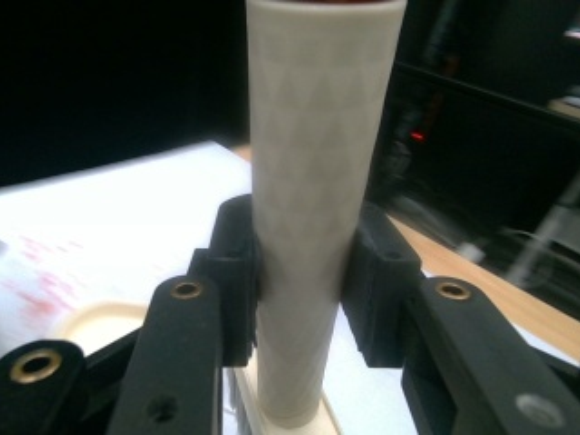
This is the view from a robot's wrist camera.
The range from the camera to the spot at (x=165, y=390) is 0.05 meters.
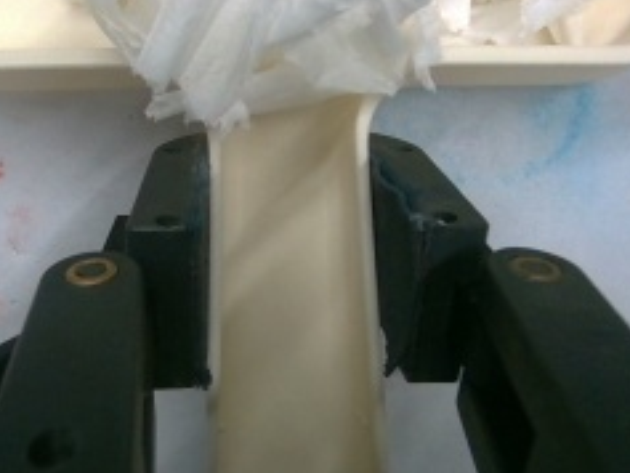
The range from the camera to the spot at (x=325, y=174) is 0.10 meters.
